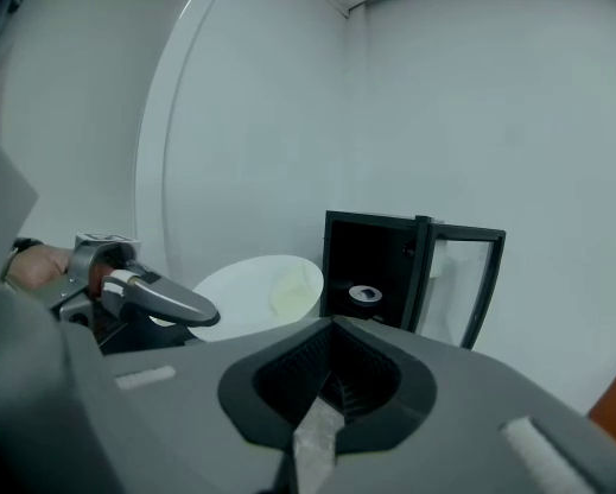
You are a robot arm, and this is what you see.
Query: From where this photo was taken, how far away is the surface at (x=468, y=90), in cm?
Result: 46.2
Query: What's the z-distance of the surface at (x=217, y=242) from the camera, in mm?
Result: 709
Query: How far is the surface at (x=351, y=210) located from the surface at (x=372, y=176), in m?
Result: 0.247
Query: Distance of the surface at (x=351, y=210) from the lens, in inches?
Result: 42.6
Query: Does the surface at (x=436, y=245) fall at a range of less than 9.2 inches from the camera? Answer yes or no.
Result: no
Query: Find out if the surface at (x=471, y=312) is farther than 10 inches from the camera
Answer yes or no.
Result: yes
